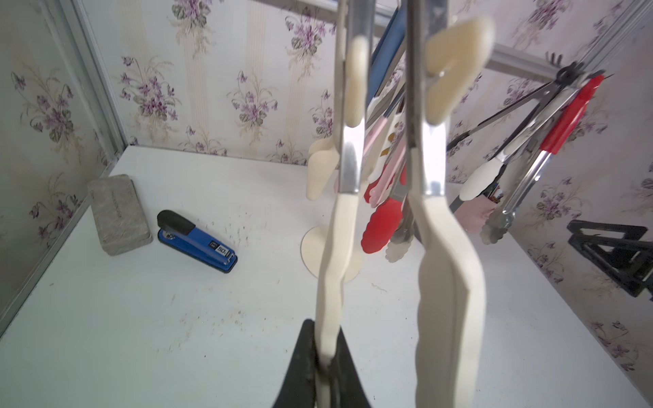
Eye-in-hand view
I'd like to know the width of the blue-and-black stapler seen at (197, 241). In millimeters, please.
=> About 51 mm.
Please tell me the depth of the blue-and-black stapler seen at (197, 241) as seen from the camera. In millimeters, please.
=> 398 mm.
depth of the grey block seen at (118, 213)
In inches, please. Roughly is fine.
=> The depth is 16 in.
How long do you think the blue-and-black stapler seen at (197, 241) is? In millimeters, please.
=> Roughly 147 mm at its longest.
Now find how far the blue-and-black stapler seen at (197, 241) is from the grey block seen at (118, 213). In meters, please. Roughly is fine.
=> They're about 0.15 m apart.
